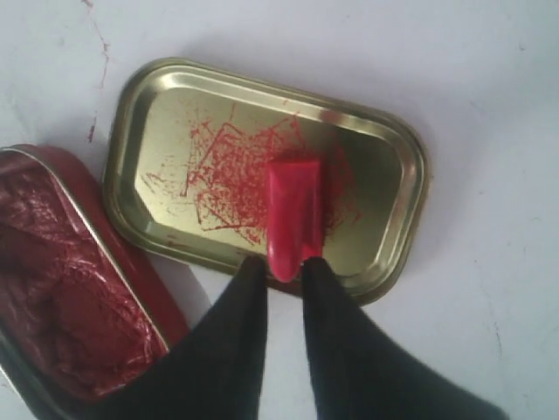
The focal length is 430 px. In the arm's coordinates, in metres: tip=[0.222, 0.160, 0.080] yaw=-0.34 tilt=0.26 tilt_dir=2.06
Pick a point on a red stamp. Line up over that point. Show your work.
Red stamp: pixel (295, 210)
Where the gripper would land: (298, 272)
Offset right in the image ~ -0.003 m
Offset up in the image ~ 0.020 m
Image right, in the arm's axes = (cos(yaw), sin(yaw)) = (cos(-0.34), sin(-0.34)) = (0.943, -0.333)
Image up, in the arm's axes = (-sin(yaw), cos(yaw)) = (0.333, 0.943)
Move = offset right * image right + offset up * image up = -0.003 * (0.943, -0.333) + 0.020 * (0.333, 0.943) = (0.004, 0.020) m
Target = tip + move = (0.222, 0.160) + (0.004, 0.020) = (0.226, 0.180) m
Length of the move = sqrt(0.004**2 + 0.020**2) = 0.02040 m
Lined up before moving (within 0.02 m)? 0.02040 >= 0.02, so no
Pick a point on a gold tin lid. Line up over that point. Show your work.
Gold tin lid: pixel (167, 122)
Where the gripper would land: (298, 272)
Offset right in the image ~ -0.067 m
Offset up in the image ~ 0.049 m
Image right, in the arm's axes = (cos(yaw), sin(yaw)) = (cos(-0.34), sin(-0.34)) = (0.943, -0.333)
Image up, in the arm's axes = (-sin(yaw), cos(yaw)) = (0.333, 0.943)
Move = offset right * image right + offset up * image up = -0.067 * (0.943, -0.333) + 0.049 * (0.333, 0.943) = (-0.047, 0.069) m
Target = tip + move = (0.222, 0.160) + (-0.047, 0.069) = (0.175, 0.229) m
Length of the move = sqrt((-0.047)**2 + 0.069**2) = 0.083 m
Lined up before moving (within 0.02 m)? 0.083 >= 0.02, so no
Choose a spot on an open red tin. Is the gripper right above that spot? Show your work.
Open red tin: pixel (154, 294)
Where the gripper would land: (298, 272)
Offset right in the image ~ -0.071 m
Offset up in the image ~ -0.030 m
Image right, in the arm's axes = (cos(yaw), sin(yaw)) = (cos(-0.34), sin(-0.34)) = (0.943, -0.333)
Image up, in the arm's axes = (-sin(yaw), cos(yaw)) = (0.333, 0.943)
Move = offset right * image right + offset up * image up = -0.071 * (0.943, -0.333) + (-0.030) * (0.333, 0.943) = (-0.077, -0.005) m
Target = tip + move = (0.222, 0.160) + (-0.077, -0.005) = (0.145, 0.155) m
Length of the move = sqrt((-0.077)**2 + (-0.005)**2) = 0.077 m
Lined up (within 0.02 m)? 0.077 >= 0.02, so no
